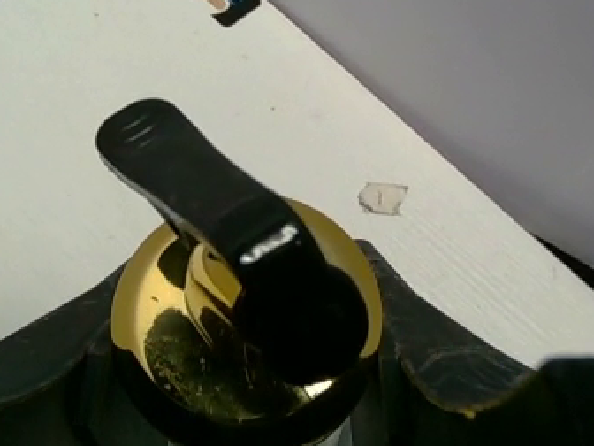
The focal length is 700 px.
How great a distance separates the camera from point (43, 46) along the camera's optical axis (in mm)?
433

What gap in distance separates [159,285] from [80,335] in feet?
0.060

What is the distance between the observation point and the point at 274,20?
46.3 cm

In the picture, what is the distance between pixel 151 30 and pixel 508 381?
1.366 ft

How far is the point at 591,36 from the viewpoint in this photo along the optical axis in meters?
0.331

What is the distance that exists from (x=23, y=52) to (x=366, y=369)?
40.2cm

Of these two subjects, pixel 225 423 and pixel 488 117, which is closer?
pixel 225 423

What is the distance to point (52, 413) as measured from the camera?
0.067 meters

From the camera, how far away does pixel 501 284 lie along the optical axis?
1.353ft

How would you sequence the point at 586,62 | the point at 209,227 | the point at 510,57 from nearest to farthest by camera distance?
the point at 209,227 → the point at 586,62 → the point at 510,57

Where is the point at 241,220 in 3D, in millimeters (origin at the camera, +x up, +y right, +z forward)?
(0, -7, 88)

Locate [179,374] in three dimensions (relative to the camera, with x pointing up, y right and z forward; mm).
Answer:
(-21, -17, 100)

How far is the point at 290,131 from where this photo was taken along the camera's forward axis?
432 mm

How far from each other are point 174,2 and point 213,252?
406 mm

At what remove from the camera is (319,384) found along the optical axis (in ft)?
0.329

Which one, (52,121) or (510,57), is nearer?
(510,57)

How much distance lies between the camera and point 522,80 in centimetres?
37.8

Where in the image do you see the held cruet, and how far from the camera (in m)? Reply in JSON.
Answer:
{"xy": [179, 337], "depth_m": 0.103}
